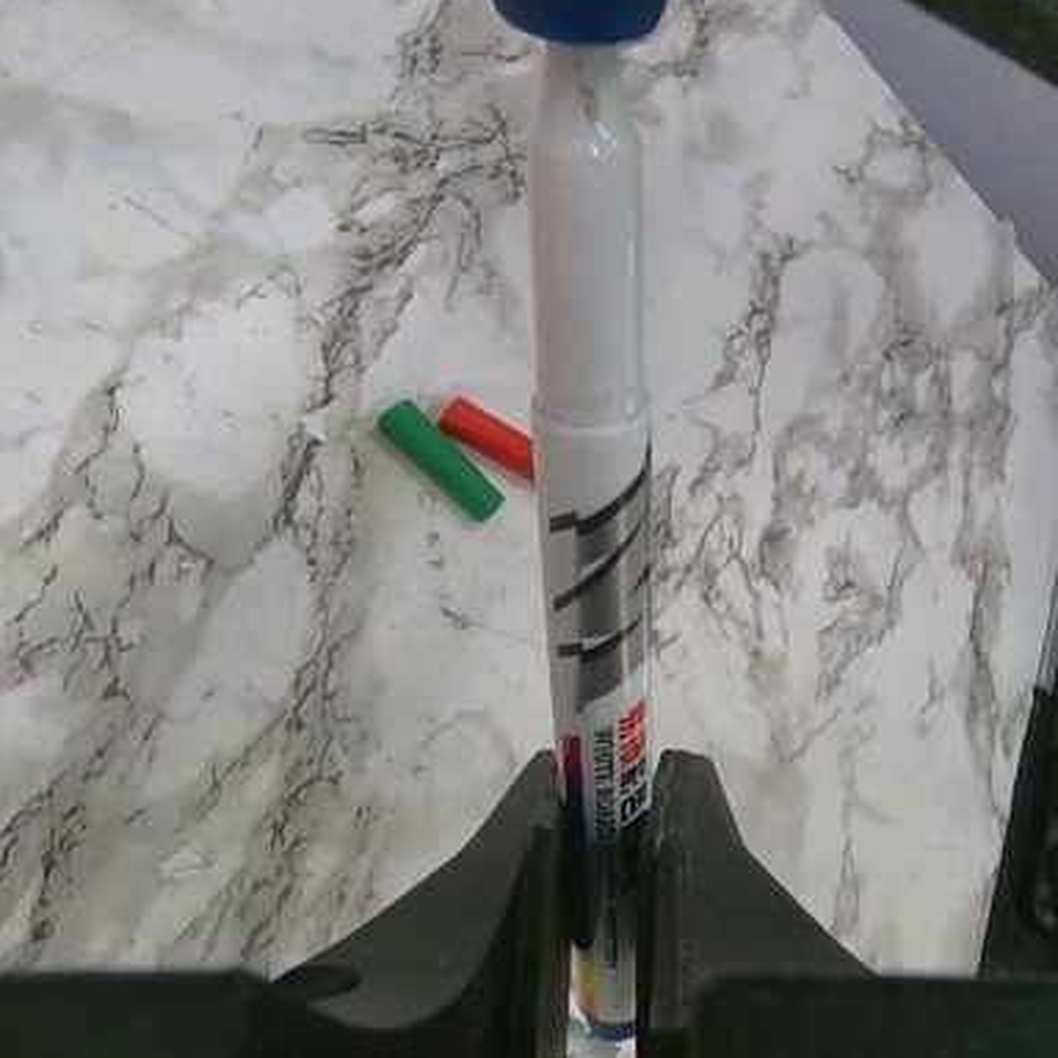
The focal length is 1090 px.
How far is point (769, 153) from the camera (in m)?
0.466
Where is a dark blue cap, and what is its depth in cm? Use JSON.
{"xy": [578, 6], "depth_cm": 6.6}
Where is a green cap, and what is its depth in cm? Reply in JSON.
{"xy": [404, 424], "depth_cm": 30.8}
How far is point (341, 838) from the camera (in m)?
0.275
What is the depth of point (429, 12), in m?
0.364
